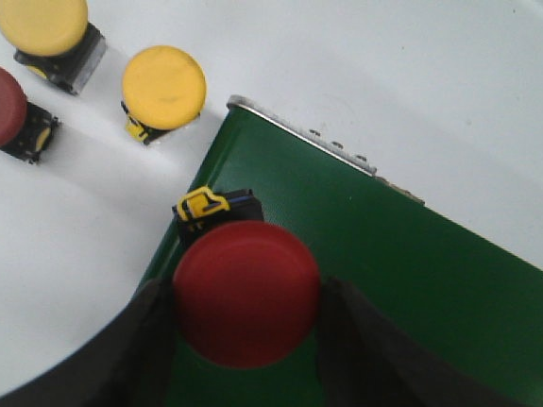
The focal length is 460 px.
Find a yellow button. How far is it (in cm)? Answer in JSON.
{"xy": [163, 79], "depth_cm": 21.0}
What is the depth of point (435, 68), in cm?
31.7
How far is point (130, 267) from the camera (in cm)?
27.9
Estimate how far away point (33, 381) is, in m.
0.07
